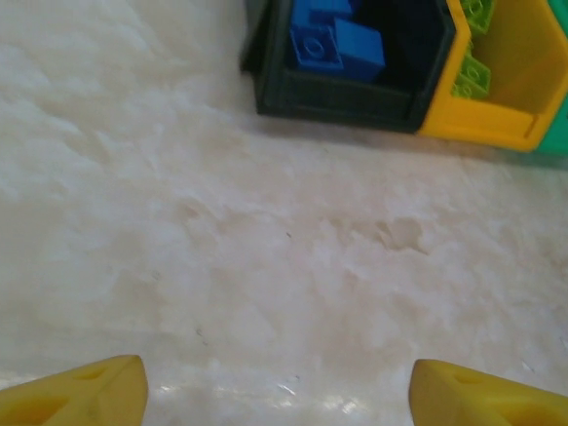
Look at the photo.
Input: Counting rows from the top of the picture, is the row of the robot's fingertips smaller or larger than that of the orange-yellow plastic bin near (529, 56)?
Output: Larger.
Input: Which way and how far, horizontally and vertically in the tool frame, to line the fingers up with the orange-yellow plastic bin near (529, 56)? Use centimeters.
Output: 20.4 centimeters to the right, then 6.9 centimeters up.
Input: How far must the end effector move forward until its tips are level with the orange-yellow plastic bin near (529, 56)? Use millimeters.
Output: 275 millimeters.
